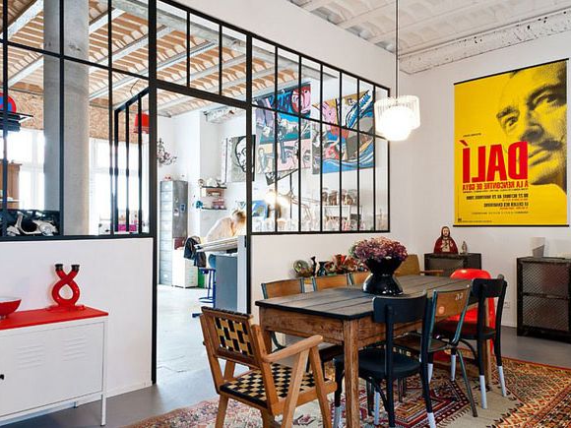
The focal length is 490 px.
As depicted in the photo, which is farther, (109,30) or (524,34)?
(524,34)

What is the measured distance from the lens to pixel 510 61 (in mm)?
6513

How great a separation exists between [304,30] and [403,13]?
129 cm

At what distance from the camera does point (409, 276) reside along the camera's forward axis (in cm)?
492

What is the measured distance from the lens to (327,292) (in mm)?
3792

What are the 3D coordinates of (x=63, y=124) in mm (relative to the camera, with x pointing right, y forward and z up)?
(-1692, 3645, 683)

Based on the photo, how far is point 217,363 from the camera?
2.70 meters

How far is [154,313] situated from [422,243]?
4.56 meters

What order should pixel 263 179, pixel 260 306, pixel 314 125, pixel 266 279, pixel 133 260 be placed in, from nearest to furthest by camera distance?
pixel 260 306
pixel 133 260
pixel 266 279
pixel 314 125
pixel 263 179

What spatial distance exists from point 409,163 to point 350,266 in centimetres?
241

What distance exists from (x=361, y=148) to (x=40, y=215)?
4.59 meters

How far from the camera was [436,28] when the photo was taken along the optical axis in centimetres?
643

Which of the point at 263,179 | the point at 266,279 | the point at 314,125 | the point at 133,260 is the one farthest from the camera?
the point at 263,179

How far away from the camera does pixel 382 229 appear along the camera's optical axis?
6990 mm

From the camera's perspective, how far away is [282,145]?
798 cm

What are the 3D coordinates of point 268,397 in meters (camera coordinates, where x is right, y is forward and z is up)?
(-0.09, 2.41, -0.91)

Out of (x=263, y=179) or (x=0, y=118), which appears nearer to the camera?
(x=0, y=118)

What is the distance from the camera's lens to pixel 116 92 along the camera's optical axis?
370 inches

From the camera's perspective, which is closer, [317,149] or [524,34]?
[524,34]

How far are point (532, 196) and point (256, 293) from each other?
3.81 meters

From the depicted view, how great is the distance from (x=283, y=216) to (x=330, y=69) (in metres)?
1.97

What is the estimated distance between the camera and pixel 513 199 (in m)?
6.49

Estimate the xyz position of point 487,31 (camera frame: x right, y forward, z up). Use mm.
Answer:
(2593, 6380, 2338)
